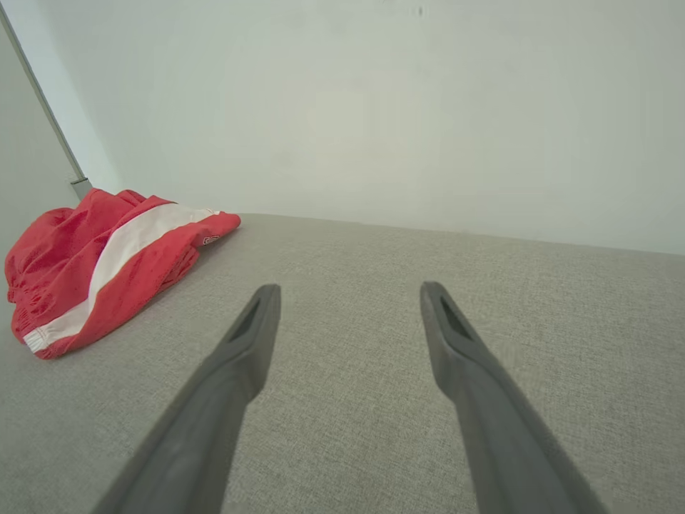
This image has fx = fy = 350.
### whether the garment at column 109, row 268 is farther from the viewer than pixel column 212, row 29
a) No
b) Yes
a

